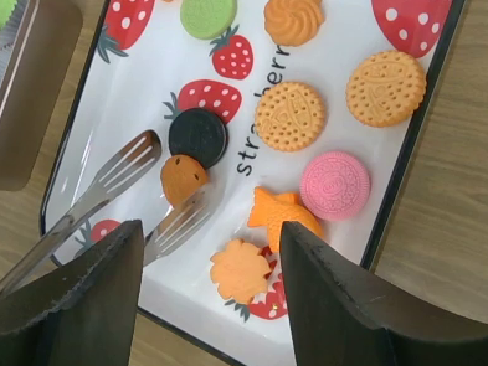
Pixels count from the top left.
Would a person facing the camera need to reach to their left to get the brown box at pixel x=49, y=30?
No.
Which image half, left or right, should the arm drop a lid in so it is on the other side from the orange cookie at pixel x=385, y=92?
Left.
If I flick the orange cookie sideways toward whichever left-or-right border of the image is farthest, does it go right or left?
Left.
